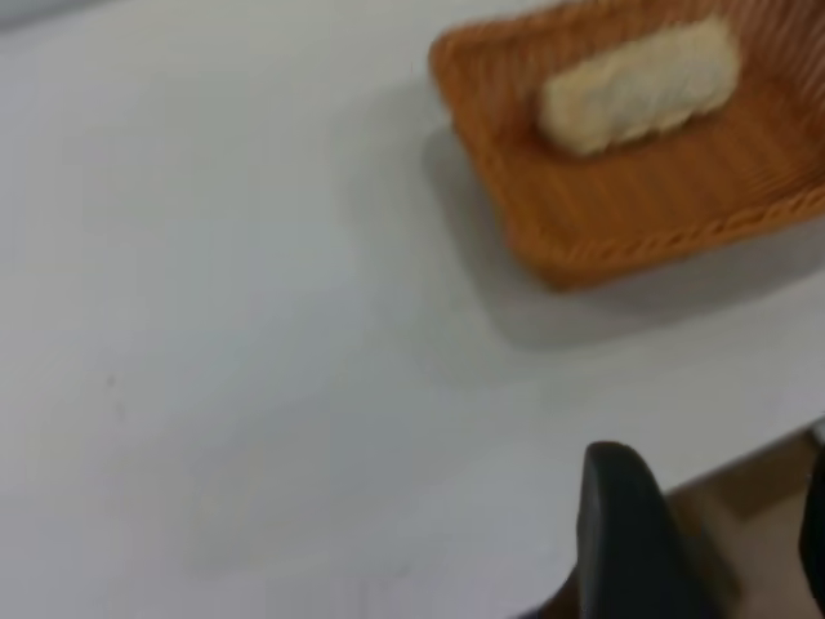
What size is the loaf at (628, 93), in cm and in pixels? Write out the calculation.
True size ≈ 14.0 cm
Edge pixels: (541, 126), (738, 53)
Size in pixels = √((738 - 541)² + (126 - 53)²) = 210 px
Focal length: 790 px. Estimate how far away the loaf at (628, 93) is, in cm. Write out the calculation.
Distance from the camera = focal length · true size / size in pixels = 790 · 14.0 / 210 = 52.7 cm
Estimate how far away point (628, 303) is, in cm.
50.9
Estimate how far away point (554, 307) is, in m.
0.51
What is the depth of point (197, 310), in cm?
51.6
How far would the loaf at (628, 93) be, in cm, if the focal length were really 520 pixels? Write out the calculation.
Distance from the camera = focal length · true size / size in pixels = 520 · 14.0 / 210 = 34.7 cm
